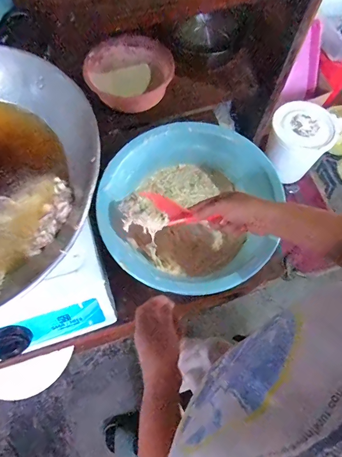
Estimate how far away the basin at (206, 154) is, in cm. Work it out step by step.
Endpoints: (95, 199), (285, 199)
Real size: about 31.6 cm
Size in the image = 285 - 95 = 190 px
Focal length: about 320 px
Depth = focal length * real size / size in the image = 320 * 31.6 / 190 = 53.2 cm
